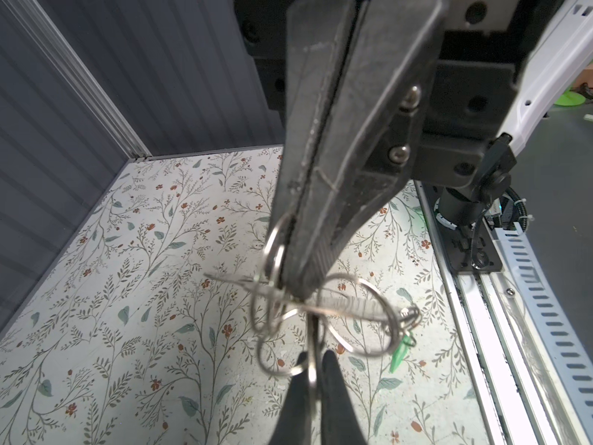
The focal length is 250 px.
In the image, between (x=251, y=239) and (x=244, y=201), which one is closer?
(x=251, y=239)

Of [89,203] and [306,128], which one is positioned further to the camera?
[89,203]

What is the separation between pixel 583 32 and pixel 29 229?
876mm

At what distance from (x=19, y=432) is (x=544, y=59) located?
755 millimetres

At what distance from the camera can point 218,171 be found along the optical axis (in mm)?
605

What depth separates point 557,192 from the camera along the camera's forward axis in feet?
1.268

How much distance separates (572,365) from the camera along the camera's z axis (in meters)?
0.259

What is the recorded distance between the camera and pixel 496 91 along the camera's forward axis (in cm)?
8.1

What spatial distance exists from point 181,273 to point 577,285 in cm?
58.9

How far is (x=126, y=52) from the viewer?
57.4cm

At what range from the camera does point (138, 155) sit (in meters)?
0.755

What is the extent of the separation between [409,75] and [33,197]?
0.720 m

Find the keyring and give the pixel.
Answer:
(360,316)

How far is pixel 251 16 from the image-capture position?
9.1 cm

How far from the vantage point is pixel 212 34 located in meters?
0.525

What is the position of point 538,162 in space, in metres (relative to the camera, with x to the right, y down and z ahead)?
(0.450, -0.103, 0.430)

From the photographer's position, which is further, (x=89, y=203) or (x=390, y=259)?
(x=89, y=203)

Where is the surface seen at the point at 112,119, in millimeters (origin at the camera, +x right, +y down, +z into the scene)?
(-473, -248, 684)
